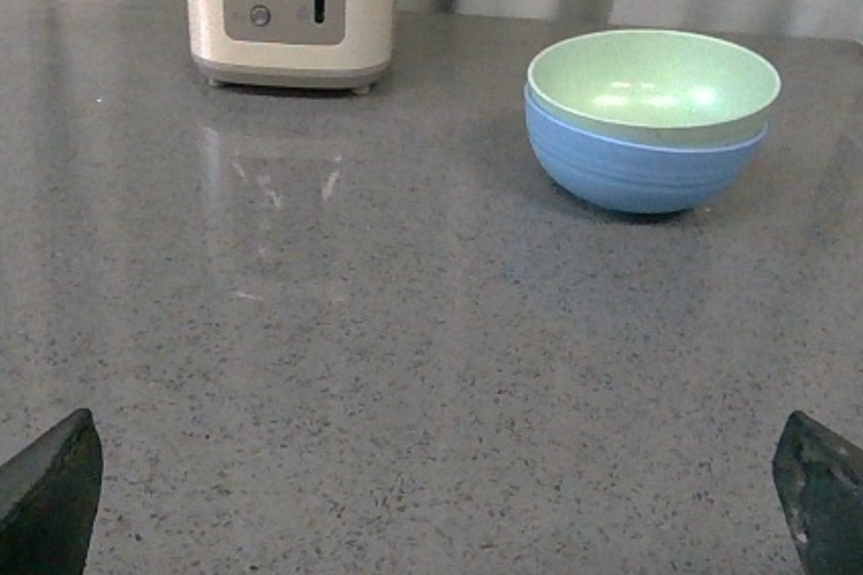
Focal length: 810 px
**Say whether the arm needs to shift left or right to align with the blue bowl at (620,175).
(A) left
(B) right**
(B)

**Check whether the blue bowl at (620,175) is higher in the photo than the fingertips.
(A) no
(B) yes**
(B)

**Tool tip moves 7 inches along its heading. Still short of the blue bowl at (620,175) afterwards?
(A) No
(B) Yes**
(B)

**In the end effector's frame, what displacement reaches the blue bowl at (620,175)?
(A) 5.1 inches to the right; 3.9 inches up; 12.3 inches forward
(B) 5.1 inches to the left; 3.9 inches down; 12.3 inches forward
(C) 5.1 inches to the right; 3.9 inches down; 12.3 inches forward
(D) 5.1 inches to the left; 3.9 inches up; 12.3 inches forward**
(C)

